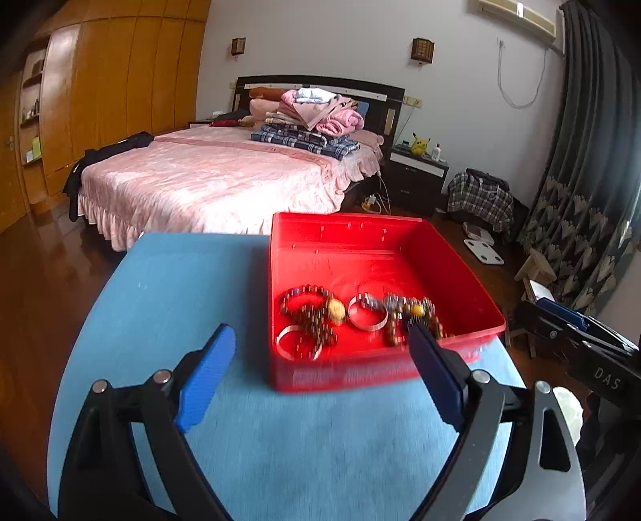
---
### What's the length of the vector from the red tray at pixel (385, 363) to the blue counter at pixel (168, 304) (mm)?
They're about 251mm apart.

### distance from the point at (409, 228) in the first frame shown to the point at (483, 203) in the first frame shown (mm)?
1885mm or so.

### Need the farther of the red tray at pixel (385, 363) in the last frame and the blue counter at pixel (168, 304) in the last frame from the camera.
the blue counter

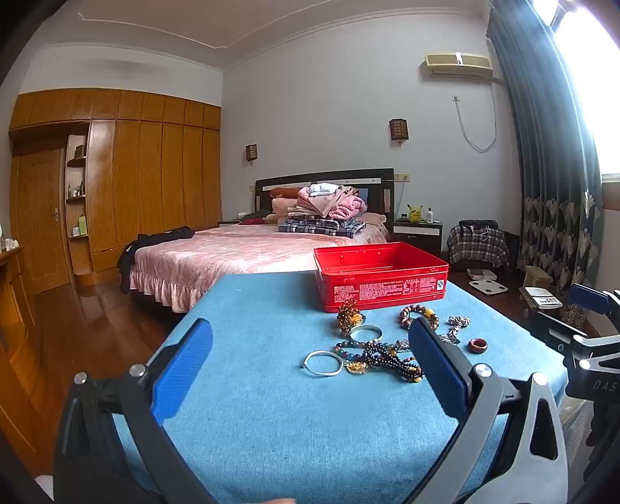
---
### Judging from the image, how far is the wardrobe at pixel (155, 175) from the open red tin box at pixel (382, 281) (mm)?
Straight line: 3425mm.

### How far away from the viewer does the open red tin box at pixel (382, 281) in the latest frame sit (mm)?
About 392mm.

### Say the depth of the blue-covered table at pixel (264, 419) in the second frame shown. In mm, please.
About 182mm from the camera.

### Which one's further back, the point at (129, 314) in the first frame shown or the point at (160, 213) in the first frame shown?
The point at (160, 213) in the first frame shown, by depth.

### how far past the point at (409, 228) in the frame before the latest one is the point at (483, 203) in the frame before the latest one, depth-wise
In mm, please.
Something like 1352mm.

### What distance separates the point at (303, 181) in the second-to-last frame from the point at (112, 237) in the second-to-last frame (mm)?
roughly 862mm

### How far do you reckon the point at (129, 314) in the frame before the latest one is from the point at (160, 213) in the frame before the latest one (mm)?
About 462mm apart.

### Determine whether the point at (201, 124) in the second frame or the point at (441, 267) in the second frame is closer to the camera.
The point at (441, 267) in the second frame is nearer the lens.

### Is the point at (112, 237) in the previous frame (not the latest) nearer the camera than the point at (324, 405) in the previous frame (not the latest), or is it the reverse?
The closer one is the point at (324, 405) in the previous frame (not the latest).

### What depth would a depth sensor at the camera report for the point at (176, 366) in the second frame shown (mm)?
It's about 70mm away.

